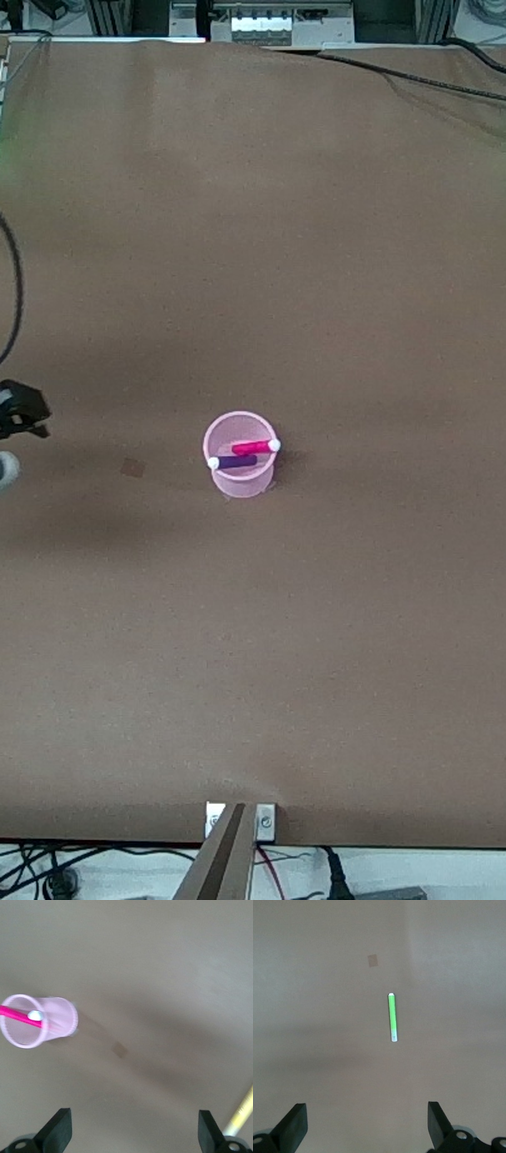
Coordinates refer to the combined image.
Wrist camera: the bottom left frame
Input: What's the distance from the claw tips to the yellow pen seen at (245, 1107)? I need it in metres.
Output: 0.300 m
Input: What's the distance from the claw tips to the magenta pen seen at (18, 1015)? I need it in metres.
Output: 0.290 m
